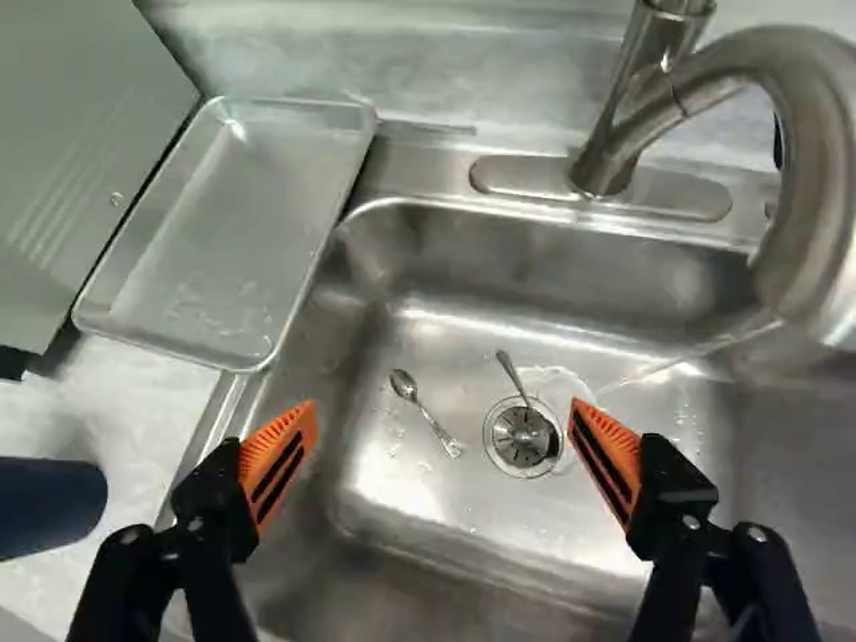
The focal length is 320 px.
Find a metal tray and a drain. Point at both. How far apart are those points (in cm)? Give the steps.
Metal tray: at (201, 281), depth ≈ 32.8 cm
Drain: at (524, 442), depth ≈ 46.0 cm
Difference in the image plane ≈ 42.5 cm
Depth difference = 46.0 - 32.8 = 13.2 cm
Total distance = √(difference in the image plane² + depth difference²) = √(42.5² + 13.2²) = 44.5 cm
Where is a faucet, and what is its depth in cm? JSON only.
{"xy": [700, 74], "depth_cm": 16.1}
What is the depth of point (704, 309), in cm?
37.2
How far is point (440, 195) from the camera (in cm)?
35.0
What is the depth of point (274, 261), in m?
0.33
